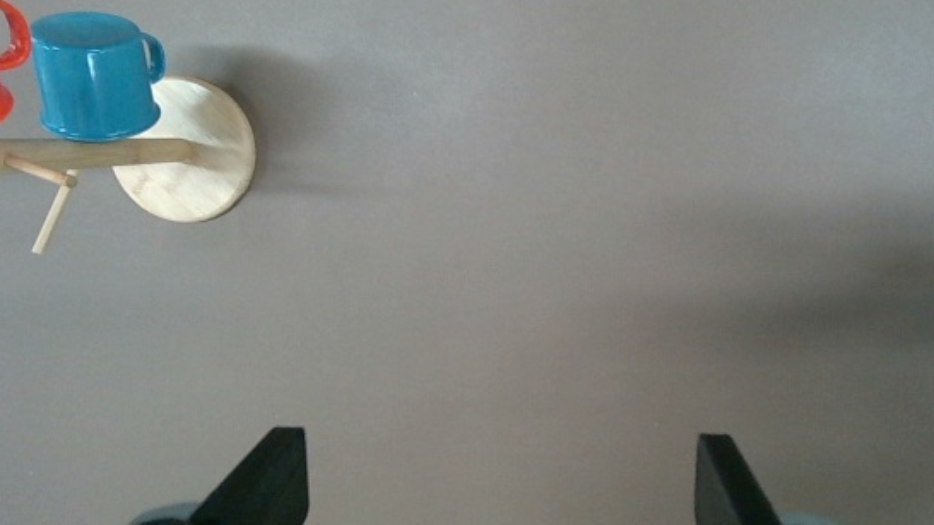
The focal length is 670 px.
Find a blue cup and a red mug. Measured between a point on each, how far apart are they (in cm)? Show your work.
Blue cup: at (96, 64), depth ~ 43.9 cm
Red mug: at (16, 52), depth ~ 37.6 cm
Gap across the image ~ 0.9 cm
Depth gap = 43.9 - 37.6 = 6.3 cm
Straight-line distance = sqrt(gap across the image**2 + depth gap**2) = sqrt(0.9**2 + 6.3**2) = 6.4 cm
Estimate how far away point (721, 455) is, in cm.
13.7
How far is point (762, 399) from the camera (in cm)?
62.2
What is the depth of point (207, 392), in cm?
63.6
